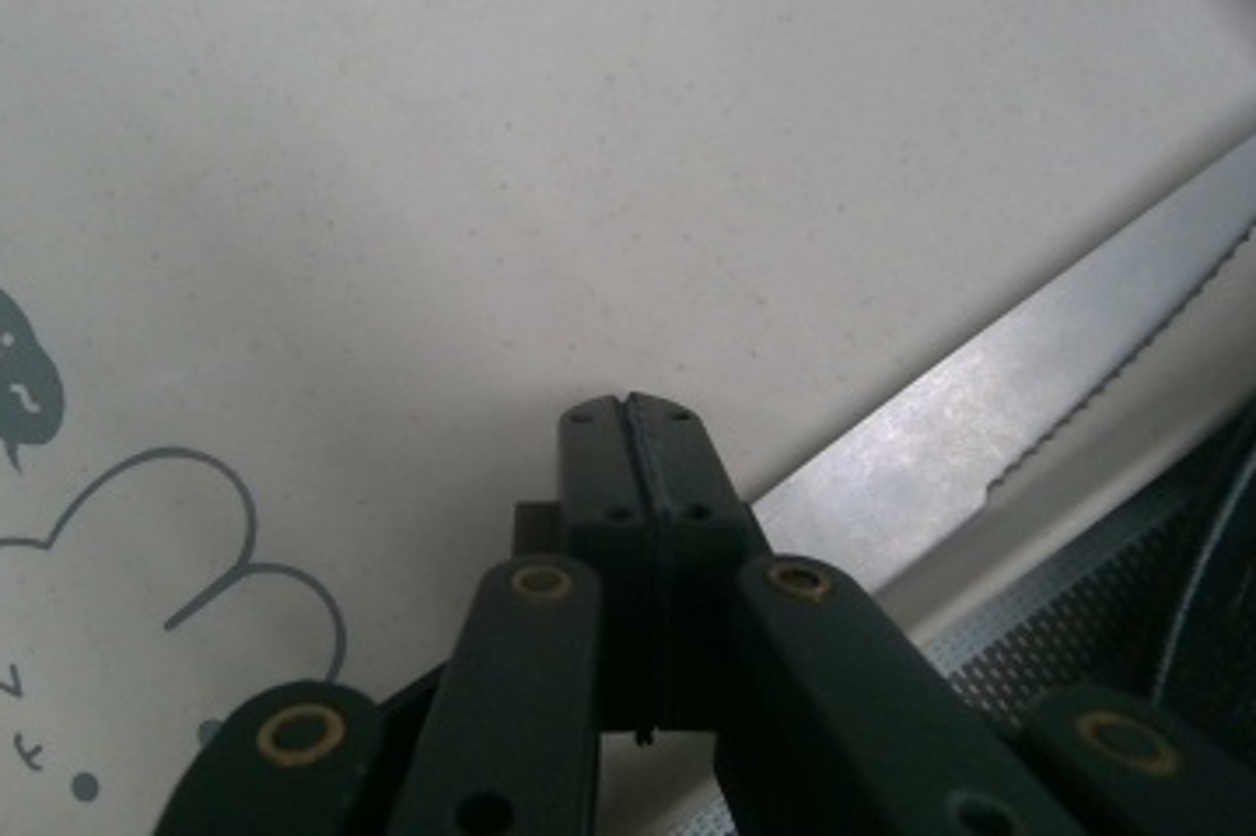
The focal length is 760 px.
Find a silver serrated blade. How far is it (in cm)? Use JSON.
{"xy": [883, 494], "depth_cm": 11.1}
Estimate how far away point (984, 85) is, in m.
0.11
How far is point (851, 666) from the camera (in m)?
0.06
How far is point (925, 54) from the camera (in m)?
0.11
